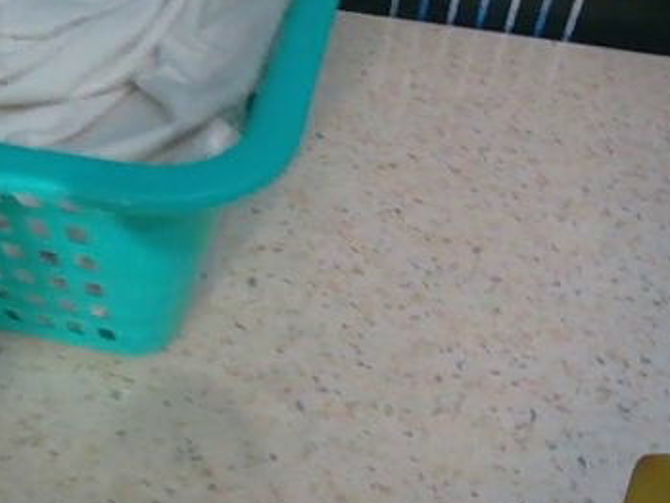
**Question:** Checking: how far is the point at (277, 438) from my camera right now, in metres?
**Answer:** 0.236

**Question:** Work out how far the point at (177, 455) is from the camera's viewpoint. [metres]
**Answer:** 0.226

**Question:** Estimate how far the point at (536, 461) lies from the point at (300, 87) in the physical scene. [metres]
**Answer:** 0.140

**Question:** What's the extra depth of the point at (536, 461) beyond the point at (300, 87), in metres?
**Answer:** 0.054

